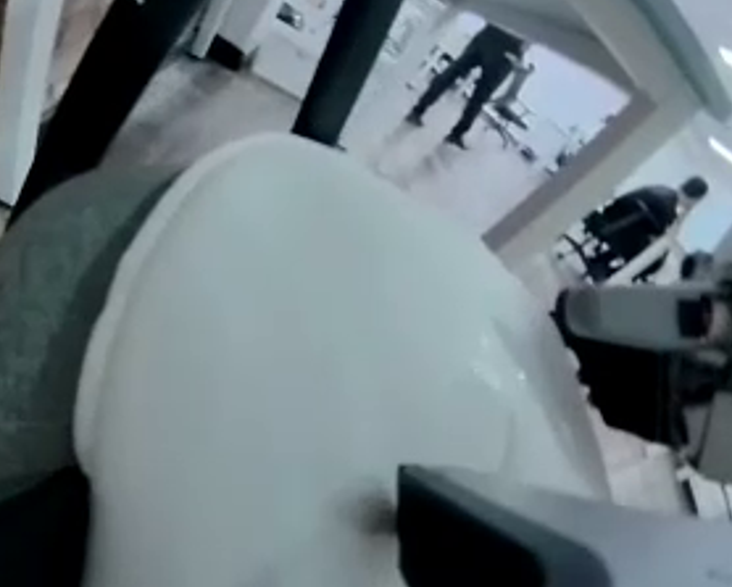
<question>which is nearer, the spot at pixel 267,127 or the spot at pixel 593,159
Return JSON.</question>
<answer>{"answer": "spot at pixel 593,159"}</answer>
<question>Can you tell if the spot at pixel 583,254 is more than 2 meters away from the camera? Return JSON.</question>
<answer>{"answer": true}</answer>
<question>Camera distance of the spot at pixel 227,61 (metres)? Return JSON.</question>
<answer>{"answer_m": 1.42}</answer>
